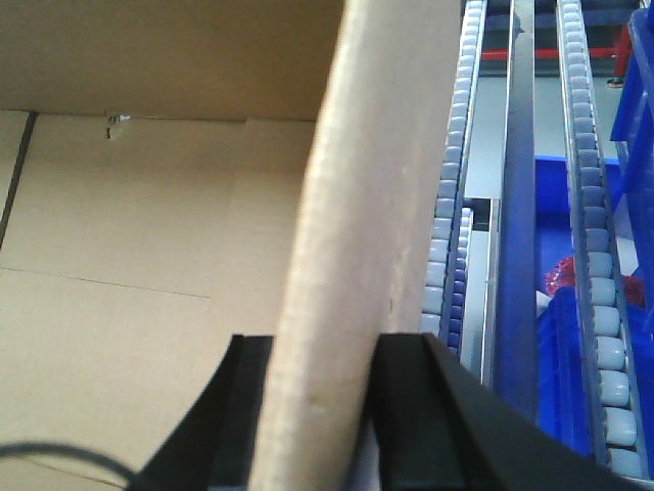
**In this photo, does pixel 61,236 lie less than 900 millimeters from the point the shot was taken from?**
yes

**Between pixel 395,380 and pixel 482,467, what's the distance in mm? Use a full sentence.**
The estimated distance from pixel 482,467 to pixel 395,380 is 27 millimeters.

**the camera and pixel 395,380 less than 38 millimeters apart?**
no

